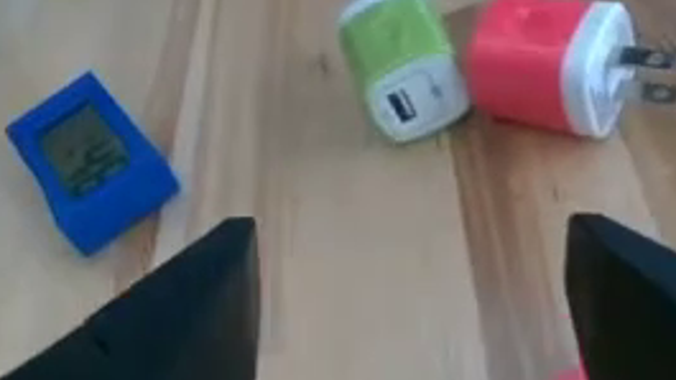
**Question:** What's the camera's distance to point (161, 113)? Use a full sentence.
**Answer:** The z-distance from the camera to point (161, 113) is 27.7 cm.

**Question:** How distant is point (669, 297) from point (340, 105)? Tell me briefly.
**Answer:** Straight-line distance, point (340, 105) to point (669, 297): 17.7 cm.

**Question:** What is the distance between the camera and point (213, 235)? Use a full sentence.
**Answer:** Seen from the camera, point (213, 235) lies at a depth of 10.1 cm.

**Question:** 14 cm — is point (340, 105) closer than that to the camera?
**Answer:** no

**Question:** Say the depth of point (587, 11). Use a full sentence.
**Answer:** Relative to the camera, point (587, 11) sits at a depth of 19.9 cm.

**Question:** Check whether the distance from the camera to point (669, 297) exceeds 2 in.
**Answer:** yes

